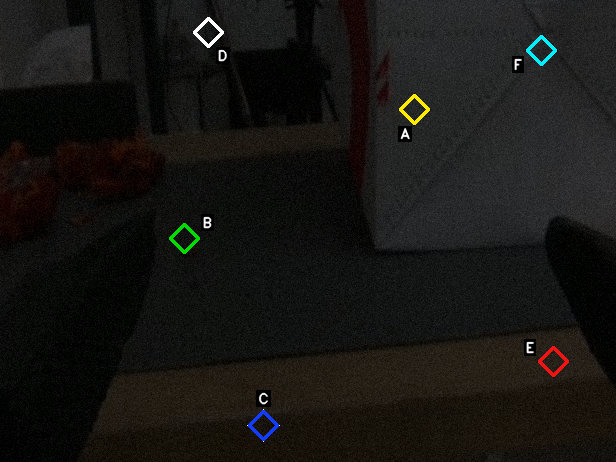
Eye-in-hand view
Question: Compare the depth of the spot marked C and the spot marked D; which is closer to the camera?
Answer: the spot marked C

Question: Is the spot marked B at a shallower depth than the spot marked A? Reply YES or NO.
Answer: NO

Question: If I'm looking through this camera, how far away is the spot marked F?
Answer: 10.3 inches

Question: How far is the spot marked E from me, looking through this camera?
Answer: 7.3 inches

